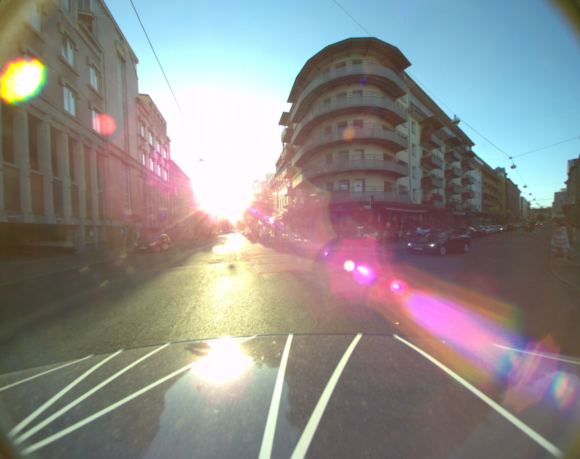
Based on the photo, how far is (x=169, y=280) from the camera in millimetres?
6873

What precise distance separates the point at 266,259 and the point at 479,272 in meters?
9.03

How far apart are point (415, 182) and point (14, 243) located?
36.4 m

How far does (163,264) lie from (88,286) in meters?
4.03

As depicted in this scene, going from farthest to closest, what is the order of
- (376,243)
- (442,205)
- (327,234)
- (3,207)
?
(442,205), (327,234), (376,243), (3,207)

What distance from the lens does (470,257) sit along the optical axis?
11.2m

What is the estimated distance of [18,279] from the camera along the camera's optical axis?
8112 millimetres

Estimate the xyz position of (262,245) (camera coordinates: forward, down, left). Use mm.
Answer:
(22096, 1487, 3094)

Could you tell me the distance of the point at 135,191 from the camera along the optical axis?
21.9 m

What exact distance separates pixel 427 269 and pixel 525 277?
2.84 metres

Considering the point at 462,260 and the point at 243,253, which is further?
the point at 243,253

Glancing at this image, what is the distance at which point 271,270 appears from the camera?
8.16 metres

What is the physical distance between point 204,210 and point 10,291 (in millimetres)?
51553

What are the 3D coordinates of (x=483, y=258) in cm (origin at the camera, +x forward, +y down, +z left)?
(1054, 140, -996)

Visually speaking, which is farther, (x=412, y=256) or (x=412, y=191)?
(x=412, y=191)

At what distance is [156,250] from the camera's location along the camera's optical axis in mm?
16502

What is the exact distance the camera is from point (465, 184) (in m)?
39.8

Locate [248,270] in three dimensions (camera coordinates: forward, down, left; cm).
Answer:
(811, 154, 171)

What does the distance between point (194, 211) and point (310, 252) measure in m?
44.0

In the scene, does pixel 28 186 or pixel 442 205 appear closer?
pixel 28 186

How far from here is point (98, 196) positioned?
1629cm

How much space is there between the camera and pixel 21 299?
217 inches

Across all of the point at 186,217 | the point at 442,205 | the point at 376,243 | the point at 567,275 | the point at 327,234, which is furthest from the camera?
the point at 186,217
